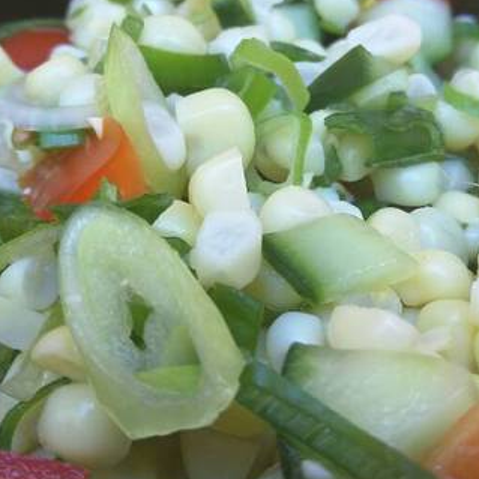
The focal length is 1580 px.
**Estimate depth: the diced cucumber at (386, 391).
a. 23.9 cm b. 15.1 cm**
b

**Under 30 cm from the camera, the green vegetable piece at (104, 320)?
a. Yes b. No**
a

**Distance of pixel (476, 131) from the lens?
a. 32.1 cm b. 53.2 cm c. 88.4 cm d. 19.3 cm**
d

